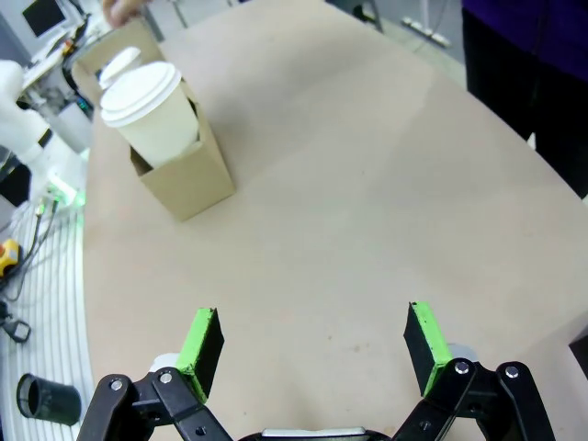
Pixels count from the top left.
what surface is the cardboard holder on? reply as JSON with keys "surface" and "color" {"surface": "tabletop", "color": "tan"}
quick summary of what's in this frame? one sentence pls A two-fingered gripper is over a mostly empty tan tabletop, with white lidded cups in a cardboard carrier toward the upper left and people partly visible at the edges.
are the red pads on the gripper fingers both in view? Both visible, but they're green and black.
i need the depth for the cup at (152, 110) 10.8 inches
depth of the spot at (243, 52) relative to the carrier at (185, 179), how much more 9.7 inches
